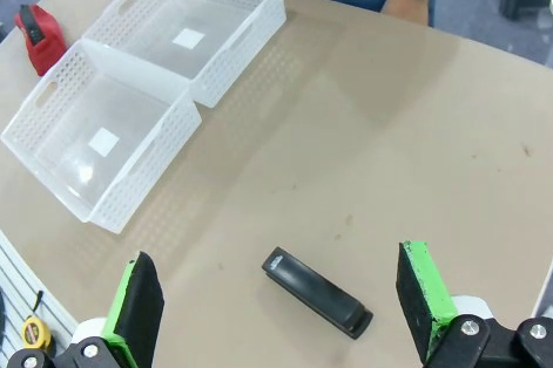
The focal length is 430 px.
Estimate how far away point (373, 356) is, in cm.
38.4
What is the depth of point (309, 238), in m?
0.458
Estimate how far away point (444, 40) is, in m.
0.567
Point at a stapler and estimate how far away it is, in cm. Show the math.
Location: (316, 292)
Edges: (269, 257), (365, 327)
Apparent size = √((365 - 269)² + (327 - 257)²) = 119 px
True size ≈ 11.8 cm
Depth = focal length · true size / apparent size = 430 · 11.8 / 119 = 42.6 cm
